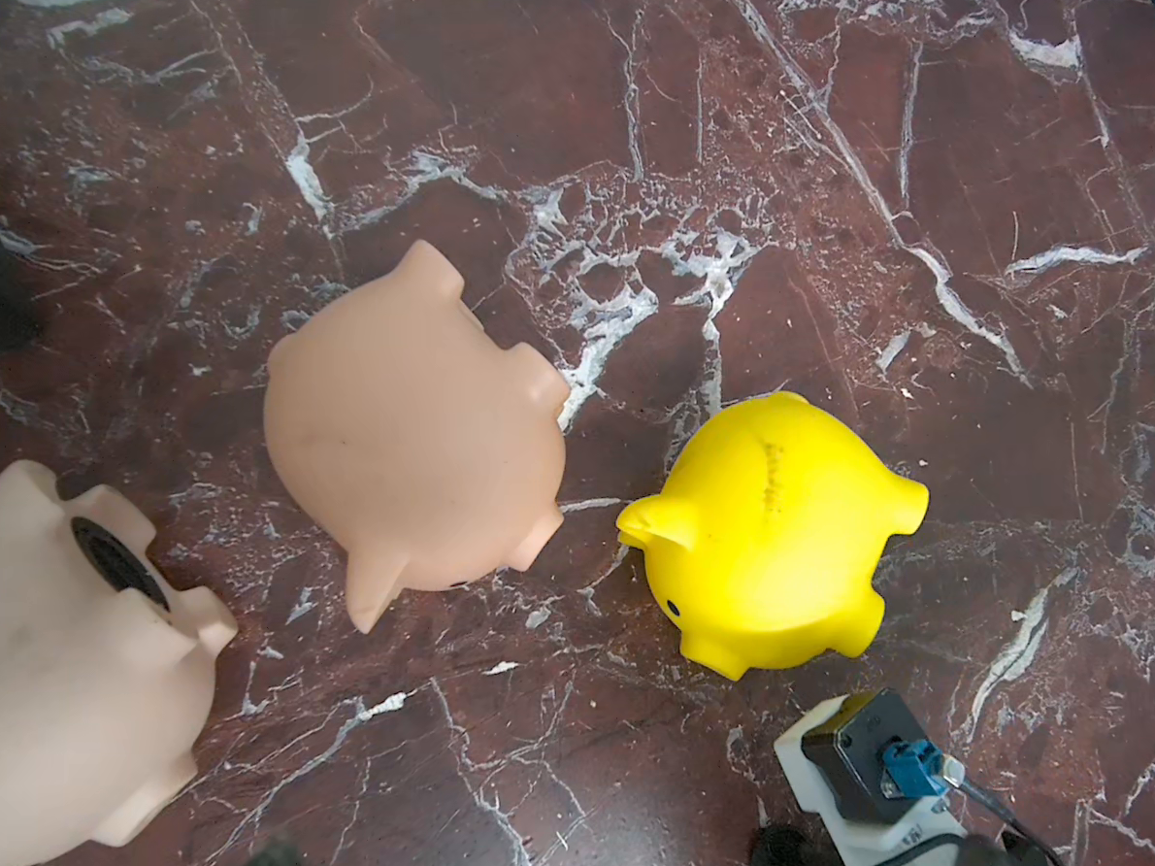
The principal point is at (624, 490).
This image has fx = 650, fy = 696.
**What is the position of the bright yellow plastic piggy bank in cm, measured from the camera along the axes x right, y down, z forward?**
6.0, 0.5, 25.4

